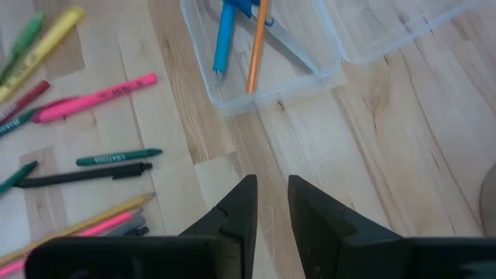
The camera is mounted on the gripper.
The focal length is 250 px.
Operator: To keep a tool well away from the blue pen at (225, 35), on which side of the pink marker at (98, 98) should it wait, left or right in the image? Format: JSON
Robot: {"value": "left"}
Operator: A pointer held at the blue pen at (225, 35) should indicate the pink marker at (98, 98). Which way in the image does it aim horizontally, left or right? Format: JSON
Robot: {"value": "left"}
